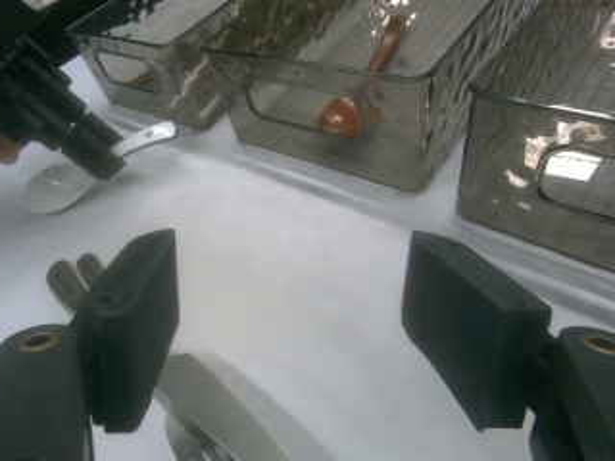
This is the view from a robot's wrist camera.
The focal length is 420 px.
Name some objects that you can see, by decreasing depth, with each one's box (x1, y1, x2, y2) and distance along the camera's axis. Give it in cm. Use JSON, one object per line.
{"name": "gray transparent plastic bin", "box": [67, 0, 254, 131], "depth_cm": 31.2}
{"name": "brown wooden spoon", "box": [317, 15, 407, 136], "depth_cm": 27.4}
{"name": "gray transparent plastic bin", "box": [204, 0, 538, 190], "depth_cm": 23.7}
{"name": "silver metal utensil", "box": [46, 254, 290, 461], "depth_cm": 16.8}

